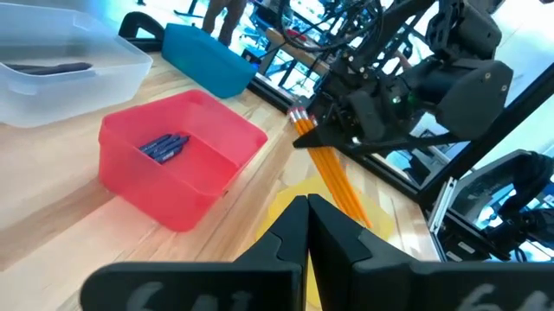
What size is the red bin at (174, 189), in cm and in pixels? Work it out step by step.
Actual size ≈ 16.3 cm
Edge pixels: (115, 113), (227, 188)
Apparent size = √((227 - 115)² + (188 - 113)²) = 135 px
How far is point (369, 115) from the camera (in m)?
0.289
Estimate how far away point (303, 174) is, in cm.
52.6
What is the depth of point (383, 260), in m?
0.058
